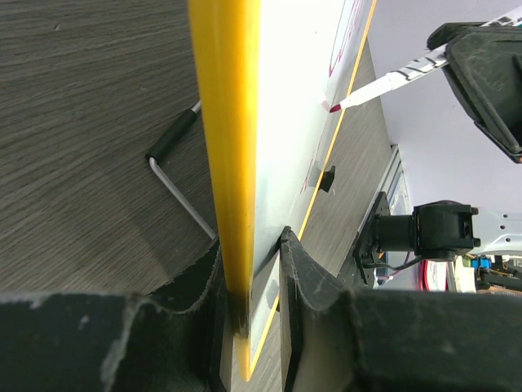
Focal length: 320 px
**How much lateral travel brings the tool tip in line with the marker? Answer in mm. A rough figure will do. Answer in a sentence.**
Seen from the wrist camera, the marker is offset from the fingertips by 96mm to the right.

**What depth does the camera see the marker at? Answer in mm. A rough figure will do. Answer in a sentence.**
In camera coordinates, the marker has a depth of 170mm.

